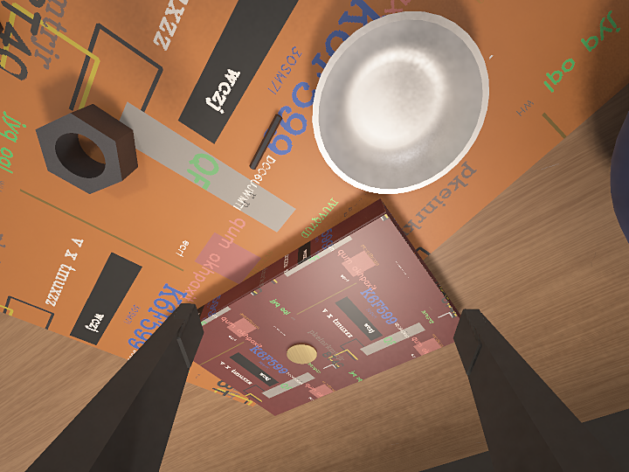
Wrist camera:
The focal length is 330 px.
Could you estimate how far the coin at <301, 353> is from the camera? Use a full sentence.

The scene depth at the coin at <301, 353> is 265 millimetres.

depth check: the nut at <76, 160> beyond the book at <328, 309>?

No.

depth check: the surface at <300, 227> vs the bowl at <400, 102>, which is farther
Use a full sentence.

Of the surface at <300, 227> and the bowl at <400, 102>, the more distant from the viewpoint is the surface at <300, 227>.

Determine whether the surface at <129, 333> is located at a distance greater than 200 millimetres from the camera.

Yes.

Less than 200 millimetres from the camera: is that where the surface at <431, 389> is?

No.

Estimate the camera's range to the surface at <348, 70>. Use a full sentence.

In camera coordinates, the surface at <348, 70> has a depth of 164 millimetres.

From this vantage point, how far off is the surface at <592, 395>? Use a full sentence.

The z-distance from the camera to the surface at <592, 395> is 337 millimetres.

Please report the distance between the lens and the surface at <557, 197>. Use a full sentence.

The surface at <557, 197> sits 213 millimetres from the camera.

